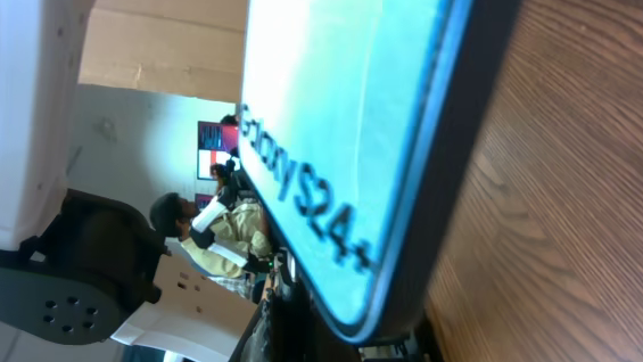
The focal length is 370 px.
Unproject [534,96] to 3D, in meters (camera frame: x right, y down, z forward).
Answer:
(0.187, -0.075, 0.332)

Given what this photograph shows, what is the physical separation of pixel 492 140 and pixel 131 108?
4.414 m

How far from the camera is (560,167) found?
0.299 m

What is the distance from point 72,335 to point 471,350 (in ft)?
1.162

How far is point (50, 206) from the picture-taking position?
0.785 feet

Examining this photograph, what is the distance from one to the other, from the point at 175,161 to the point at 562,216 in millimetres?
4331

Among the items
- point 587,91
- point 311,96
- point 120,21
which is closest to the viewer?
point 311,96

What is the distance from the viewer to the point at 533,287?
12.24 inches

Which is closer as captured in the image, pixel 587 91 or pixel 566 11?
pixel 587 91

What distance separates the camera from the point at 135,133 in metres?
4.121

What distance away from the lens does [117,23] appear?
67.9 cm

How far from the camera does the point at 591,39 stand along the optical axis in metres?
0.287

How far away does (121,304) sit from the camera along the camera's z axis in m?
0.246

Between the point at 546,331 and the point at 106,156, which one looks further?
the point at 106,156

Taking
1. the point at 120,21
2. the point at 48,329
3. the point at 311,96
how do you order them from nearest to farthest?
the point at 311,96
the point at 48,329
the point at 120,21

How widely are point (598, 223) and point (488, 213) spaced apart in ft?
0.369

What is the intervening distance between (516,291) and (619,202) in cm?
11.5

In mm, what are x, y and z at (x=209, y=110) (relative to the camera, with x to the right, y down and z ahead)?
(-1246, -780, 4074)

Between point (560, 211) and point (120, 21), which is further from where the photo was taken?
point (120, 21)

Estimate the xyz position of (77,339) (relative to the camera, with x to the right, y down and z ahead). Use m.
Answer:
(-0.168, 0.110, 0.245)

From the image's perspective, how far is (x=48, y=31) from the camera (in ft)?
0.571

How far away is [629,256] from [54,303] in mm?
374

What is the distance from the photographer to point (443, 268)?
43.9 centimetres
